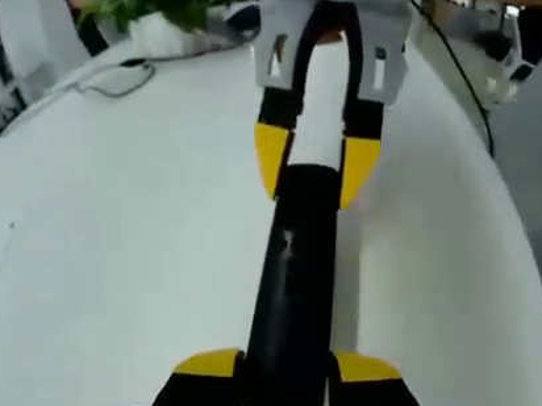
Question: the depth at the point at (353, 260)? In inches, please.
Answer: 7.6 inches

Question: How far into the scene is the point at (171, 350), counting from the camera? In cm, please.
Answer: 16.0 centimeters

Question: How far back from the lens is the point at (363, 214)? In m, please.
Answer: 0.218 meters

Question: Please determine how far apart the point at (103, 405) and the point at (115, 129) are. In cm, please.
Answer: 36.3 centimeters

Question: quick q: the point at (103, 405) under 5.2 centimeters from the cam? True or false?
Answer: False

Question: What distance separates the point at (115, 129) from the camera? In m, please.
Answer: 0.365 meters

